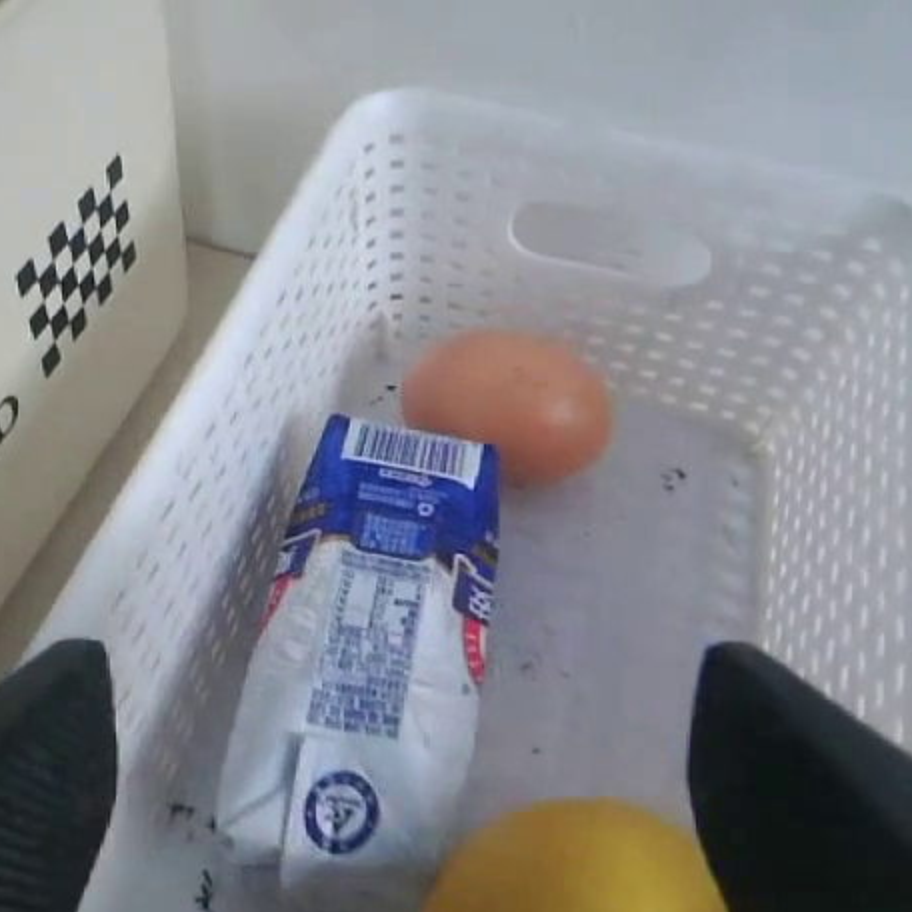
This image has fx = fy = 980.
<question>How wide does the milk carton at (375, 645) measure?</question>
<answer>4.7cm.</answer>
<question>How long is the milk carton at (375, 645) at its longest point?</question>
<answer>10.1cm.</answer>
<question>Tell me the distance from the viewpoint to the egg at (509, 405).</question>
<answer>26.8cm.</answer>
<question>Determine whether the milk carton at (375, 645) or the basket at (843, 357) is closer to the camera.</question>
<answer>The milk carton.</answer>
